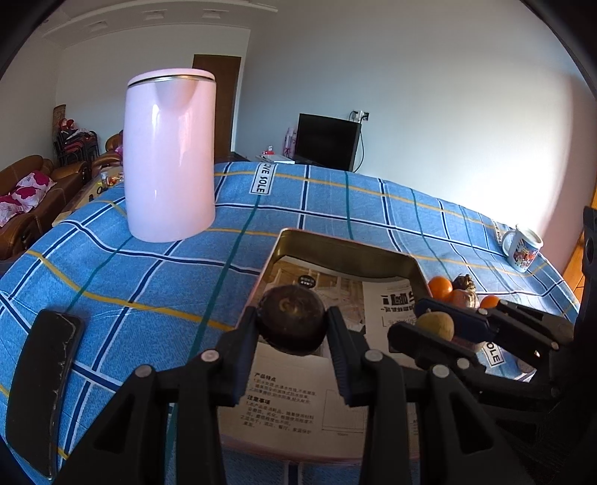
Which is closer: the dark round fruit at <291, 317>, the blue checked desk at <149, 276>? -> The dark round fruit is closer to the camera.
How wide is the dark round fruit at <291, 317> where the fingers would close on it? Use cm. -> Somewhere near 3.3 cm.
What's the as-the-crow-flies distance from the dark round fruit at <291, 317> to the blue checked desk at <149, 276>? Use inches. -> ~7.0 in
